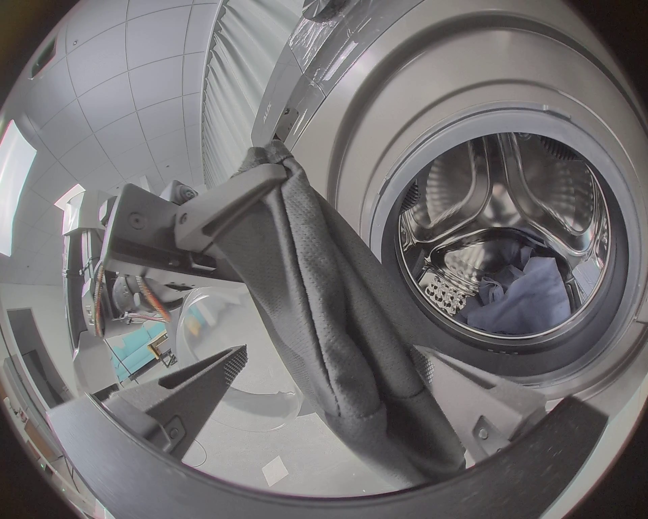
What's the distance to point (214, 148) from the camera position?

79.5 in

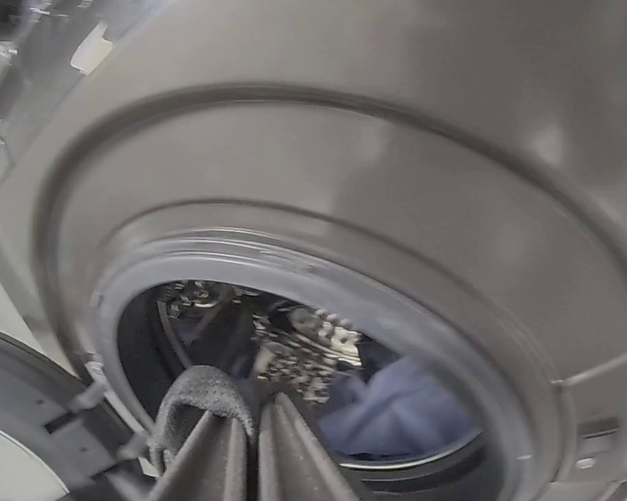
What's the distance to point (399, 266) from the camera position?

5.5 in

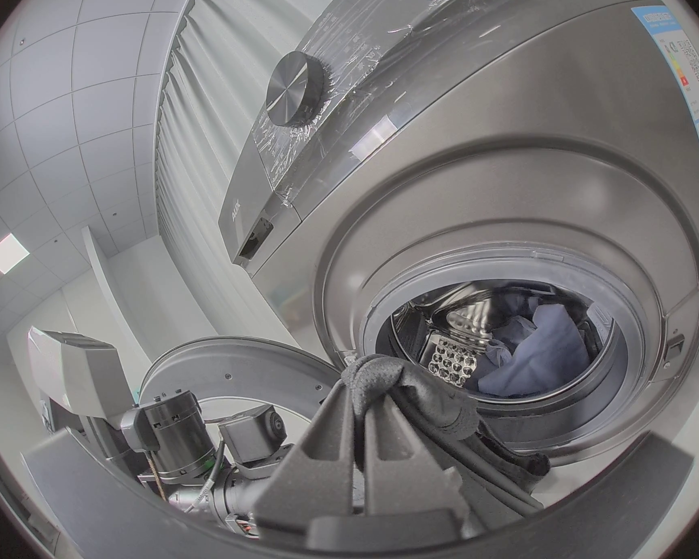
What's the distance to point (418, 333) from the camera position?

19.4 in

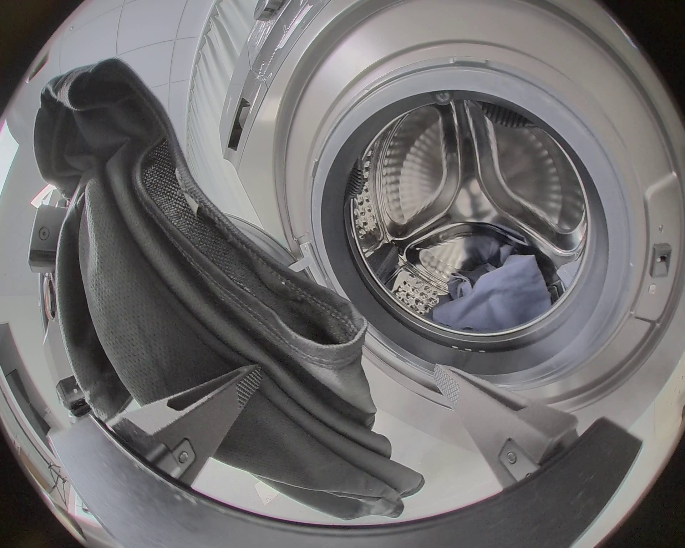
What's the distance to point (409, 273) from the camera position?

20.1 in

